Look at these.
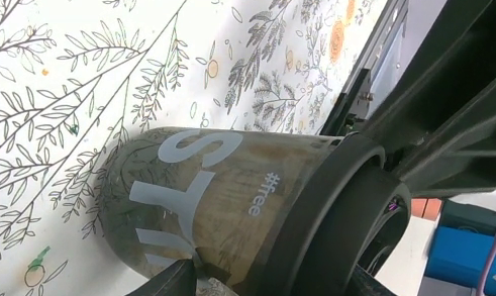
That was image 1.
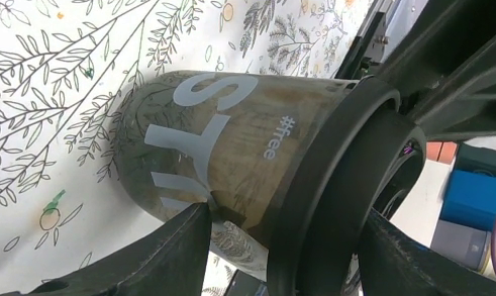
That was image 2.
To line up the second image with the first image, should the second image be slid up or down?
down
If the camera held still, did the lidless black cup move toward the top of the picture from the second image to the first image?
no
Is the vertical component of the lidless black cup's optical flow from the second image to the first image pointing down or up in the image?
down
